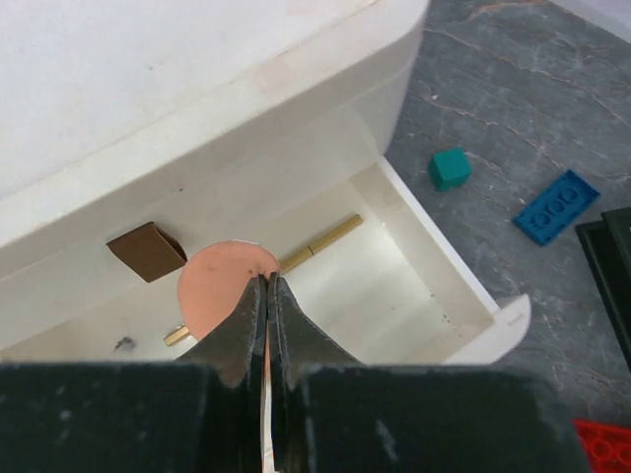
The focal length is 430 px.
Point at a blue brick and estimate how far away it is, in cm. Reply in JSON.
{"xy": [569, 196], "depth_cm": 35.2}
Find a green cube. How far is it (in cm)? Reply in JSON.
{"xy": [451, 169], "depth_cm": 35.3}
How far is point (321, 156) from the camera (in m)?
0.181
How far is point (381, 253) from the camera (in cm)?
28.2
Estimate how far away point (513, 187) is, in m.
0.366
